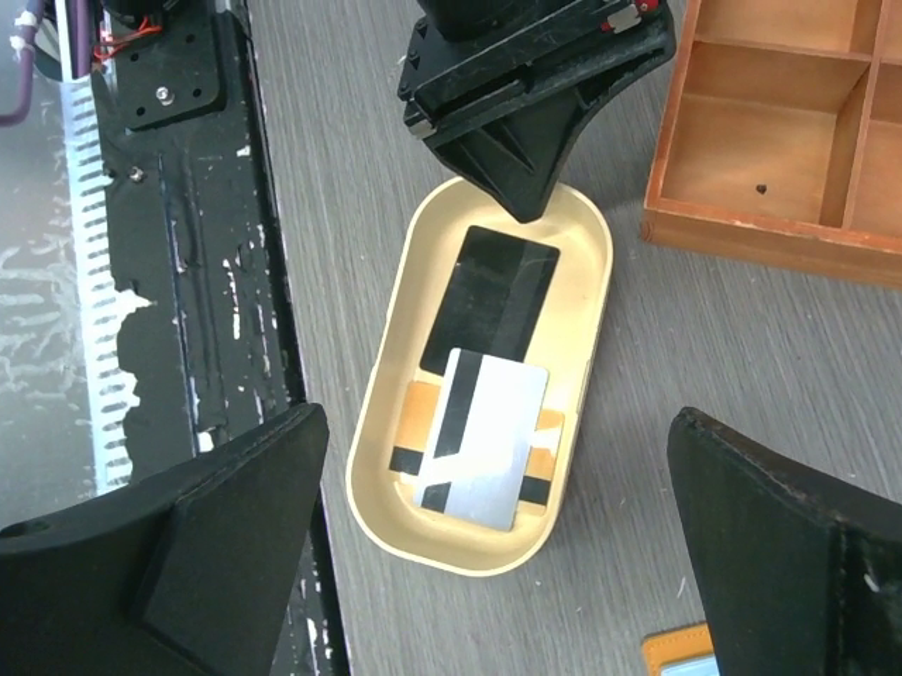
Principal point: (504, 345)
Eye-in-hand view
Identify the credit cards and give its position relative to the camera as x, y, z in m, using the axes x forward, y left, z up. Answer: (0.317, 0.009, -0.051)
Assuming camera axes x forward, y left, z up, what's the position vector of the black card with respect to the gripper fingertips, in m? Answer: (0.182, 0.002, 0.048)
